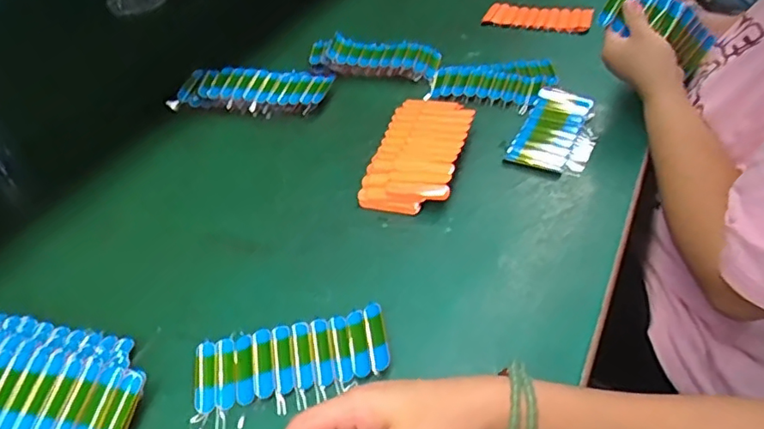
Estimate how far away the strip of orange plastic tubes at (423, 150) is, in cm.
61.5
